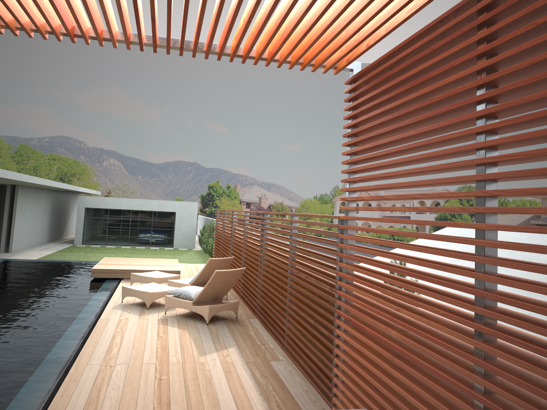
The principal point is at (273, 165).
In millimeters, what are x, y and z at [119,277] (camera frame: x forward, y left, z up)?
(10878, 3539, -2581)

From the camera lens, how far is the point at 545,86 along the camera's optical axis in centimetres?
222

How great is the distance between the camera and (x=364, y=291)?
381 centimetres

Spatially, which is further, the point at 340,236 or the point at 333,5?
the point at 340,236

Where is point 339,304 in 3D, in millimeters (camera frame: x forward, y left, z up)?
(4253, -594, -1250)

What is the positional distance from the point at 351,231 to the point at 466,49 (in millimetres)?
2053

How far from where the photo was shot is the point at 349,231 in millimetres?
4294

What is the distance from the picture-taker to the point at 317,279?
16.4ft

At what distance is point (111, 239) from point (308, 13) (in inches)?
1037

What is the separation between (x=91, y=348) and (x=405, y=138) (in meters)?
4.57

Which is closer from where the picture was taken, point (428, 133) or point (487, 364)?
point (487, 364)

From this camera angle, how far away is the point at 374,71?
3869 millimetres

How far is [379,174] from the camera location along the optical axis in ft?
12.0

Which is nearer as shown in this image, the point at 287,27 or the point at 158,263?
the point at 287,27

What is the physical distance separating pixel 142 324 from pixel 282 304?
2.20m

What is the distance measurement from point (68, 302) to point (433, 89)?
7.47 metres

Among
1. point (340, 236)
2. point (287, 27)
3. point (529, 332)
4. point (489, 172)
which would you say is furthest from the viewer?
point (529, 332)

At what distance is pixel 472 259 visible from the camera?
2485mm

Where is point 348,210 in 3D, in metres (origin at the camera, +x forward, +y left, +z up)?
(4.31, -0.68, -0.41)

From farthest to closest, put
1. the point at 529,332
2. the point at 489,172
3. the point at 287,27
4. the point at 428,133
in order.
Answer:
the point at 529,332 → the point at 287,27 → the point at 428,133 → the point at 489,172

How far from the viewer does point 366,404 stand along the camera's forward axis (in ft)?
12.1

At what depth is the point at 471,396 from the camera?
7.92 ft

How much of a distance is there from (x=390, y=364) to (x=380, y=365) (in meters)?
0.25
